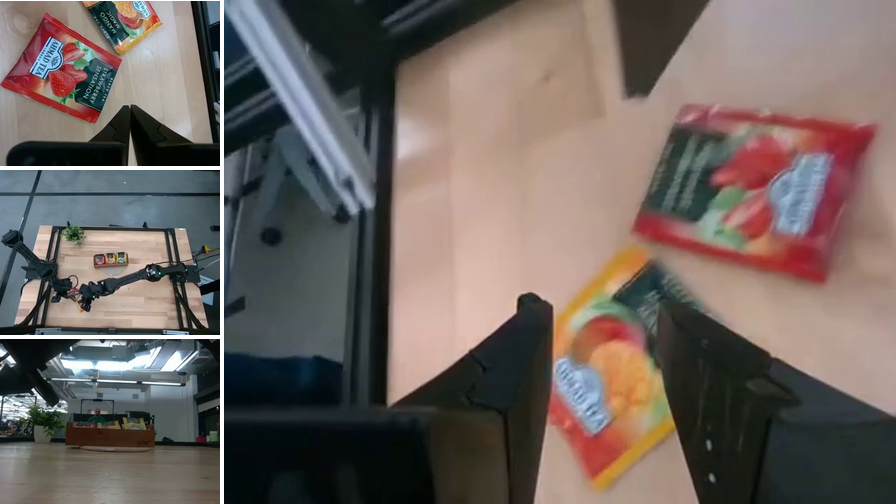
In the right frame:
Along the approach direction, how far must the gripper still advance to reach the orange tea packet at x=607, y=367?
0.059 metres

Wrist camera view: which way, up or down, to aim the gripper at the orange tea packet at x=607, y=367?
down

